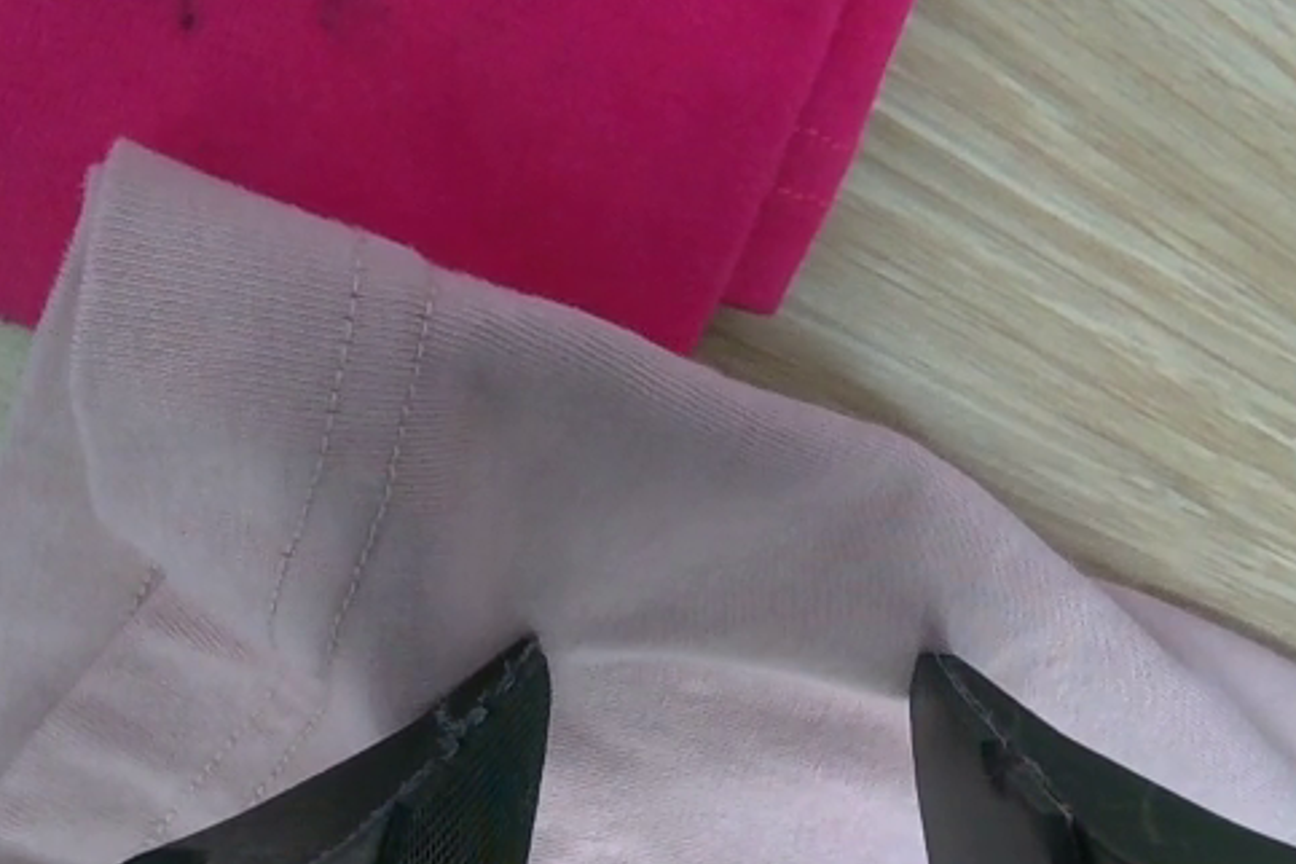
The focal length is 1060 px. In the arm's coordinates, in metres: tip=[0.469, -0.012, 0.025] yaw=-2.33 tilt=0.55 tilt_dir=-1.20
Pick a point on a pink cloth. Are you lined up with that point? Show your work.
Pink cloth: at (591, 97)
Where the gripper would land: (728, 660)
Gap right in the picture ~ -0.018 m
Gap up in the picture ~ 0.075 m
Picture right, in the arm's axes = (cos(yaw), sin(yaw)) = (cos(-2.33), sin(-2.33)) = (-0.688, -0.725)
Picture up, in the arm's axes = (-sin(yaw), cos(yaw)) = (0.725, -0.688)
Move = gap right * picture right + gap up * picture up = -0.018 * (-0.688, -0.725) + 0.075 * (0.725, -0.688) = (0.067, -0.039) m
New position = tip + move = (0.469, -0.012) + (0.067, -0.039) = (0.536, -0.051) m
Distance to move = sqrt(0.067**2 + (-0.039)**2) = 0.078 m
Lined up (within 0.02 m)? 0.078 >= 0.02, so no
